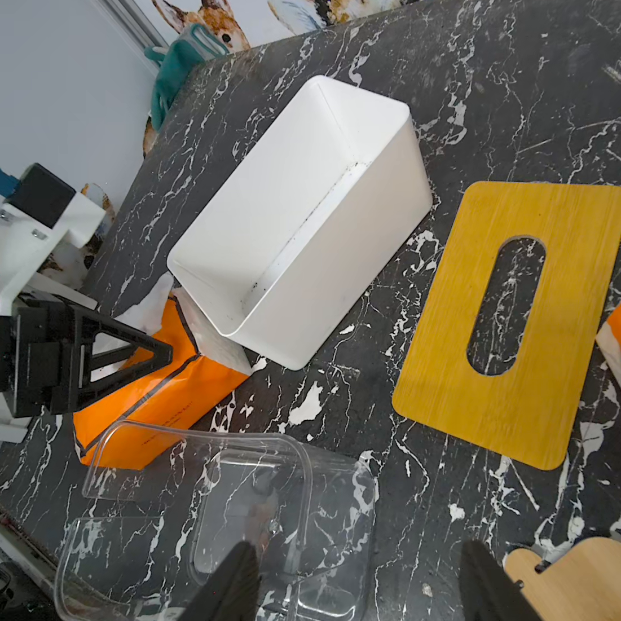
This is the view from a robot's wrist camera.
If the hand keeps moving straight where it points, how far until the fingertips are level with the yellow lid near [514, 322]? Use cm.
Something like 20.6 cm.
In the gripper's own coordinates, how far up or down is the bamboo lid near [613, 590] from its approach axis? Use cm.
The up/down move of the end effector in its own frame that lines it up with the bamboo lid near [613, 590] is 12.4 cm down.
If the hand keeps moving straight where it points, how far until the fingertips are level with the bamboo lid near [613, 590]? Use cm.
Something like 7.1 cm.
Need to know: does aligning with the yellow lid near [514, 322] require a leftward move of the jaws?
Nope.
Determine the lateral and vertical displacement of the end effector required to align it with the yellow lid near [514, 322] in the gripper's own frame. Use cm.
Go 11.7 cm to the right and 3.0 cm down.
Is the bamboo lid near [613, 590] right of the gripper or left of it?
I'm going with right.
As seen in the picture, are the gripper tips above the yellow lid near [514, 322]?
Nope.
